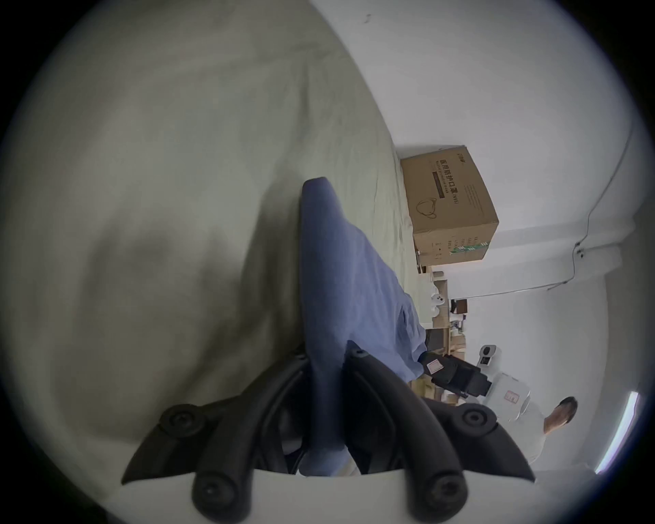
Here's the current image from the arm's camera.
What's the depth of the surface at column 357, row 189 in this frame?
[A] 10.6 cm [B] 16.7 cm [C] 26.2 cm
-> [C] 26.2 cm
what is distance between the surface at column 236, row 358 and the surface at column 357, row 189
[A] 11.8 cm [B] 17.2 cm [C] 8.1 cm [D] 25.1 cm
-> [D] 25.1 cm
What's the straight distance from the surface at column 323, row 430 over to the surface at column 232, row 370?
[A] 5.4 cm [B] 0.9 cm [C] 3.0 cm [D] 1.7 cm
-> [A] 5.4 cm
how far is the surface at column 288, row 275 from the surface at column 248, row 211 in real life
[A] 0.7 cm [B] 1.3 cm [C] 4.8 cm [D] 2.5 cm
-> [C] 4.8 cm
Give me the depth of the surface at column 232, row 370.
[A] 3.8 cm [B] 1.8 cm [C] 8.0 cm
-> [C] 8.0 cm
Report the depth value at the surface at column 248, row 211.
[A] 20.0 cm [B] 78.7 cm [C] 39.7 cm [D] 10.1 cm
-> [D] 10.1 cm
